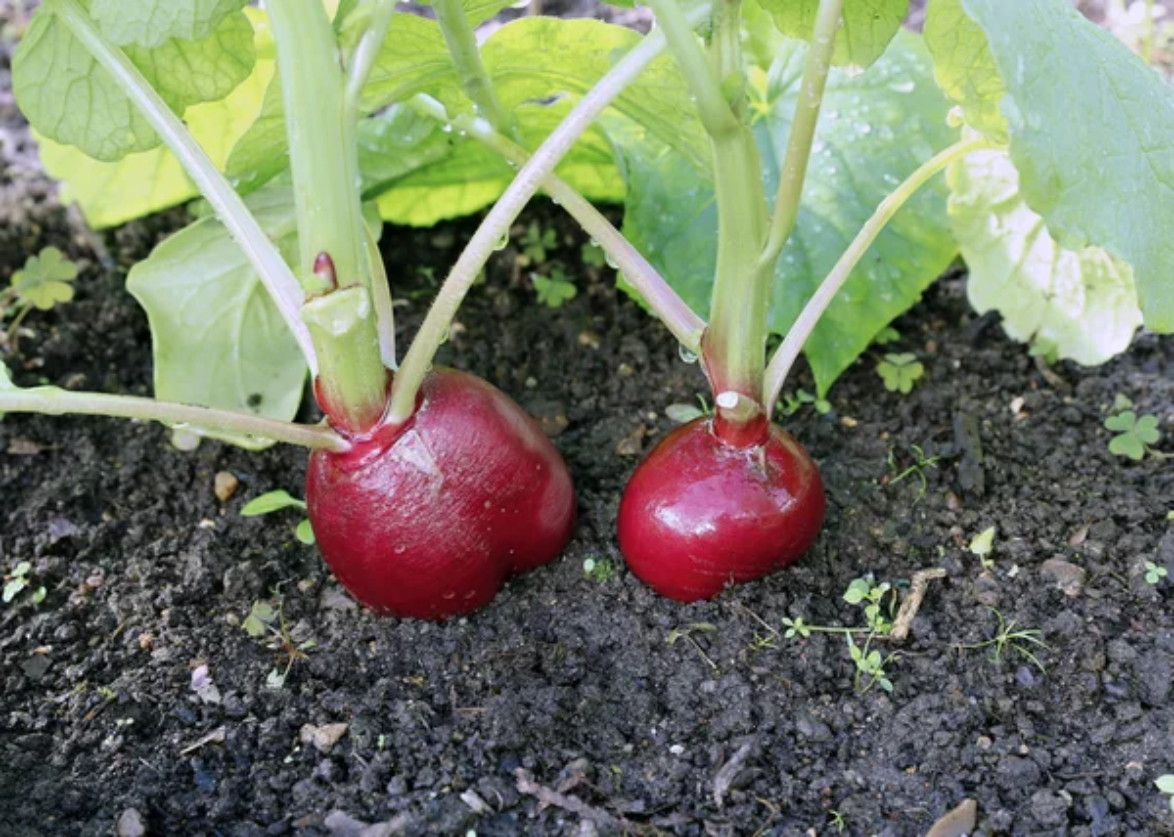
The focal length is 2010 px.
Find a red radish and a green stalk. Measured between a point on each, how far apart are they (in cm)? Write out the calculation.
Red radish: pixel (441, 501), depth ≈ 37.0 cm
Green stalk: pixel (587, 221), depth ≈ 37.6 cm
Gap in the image plane ≈ 5.9 cm
Depth gap = 37.6 - 37.0 = 0.6 cm
Straight-line distance = √(gap in the image plane² + depth gap²) = √(5.9² + 0.6²) = 5.9 cm
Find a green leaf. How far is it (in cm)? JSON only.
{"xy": [830, 204], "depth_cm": 43.0}
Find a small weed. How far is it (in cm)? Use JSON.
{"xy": [1012, 642], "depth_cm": 37.5}
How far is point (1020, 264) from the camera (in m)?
0.45
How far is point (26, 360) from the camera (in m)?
0.46
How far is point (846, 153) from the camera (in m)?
0.44
